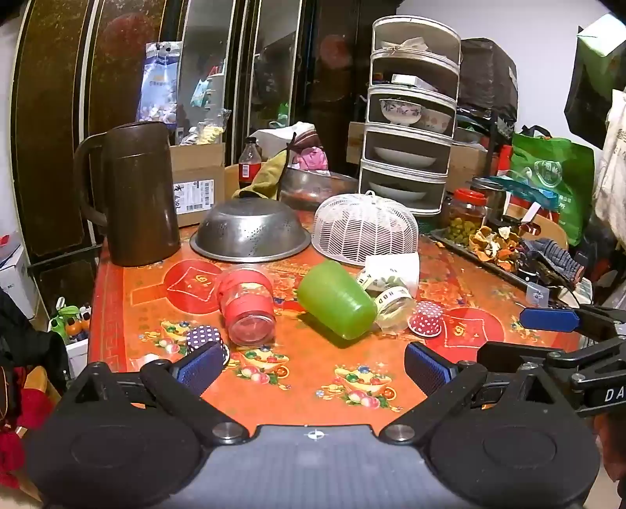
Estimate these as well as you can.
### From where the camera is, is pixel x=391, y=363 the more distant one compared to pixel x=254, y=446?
Yes.

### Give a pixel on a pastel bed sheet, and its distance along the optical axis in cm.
Not in the image.

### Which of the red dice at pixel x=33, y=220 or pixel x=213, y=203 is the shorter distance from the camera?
Not in the image.

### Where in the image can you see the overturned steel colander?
x=250, y=231

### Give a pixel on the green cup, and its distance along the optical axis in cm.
x=336, y=299, 32.5 centimetres

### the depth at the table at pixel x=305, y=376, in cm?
About 29.2 centimetres.

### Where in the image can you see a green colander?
Green colander not visible.

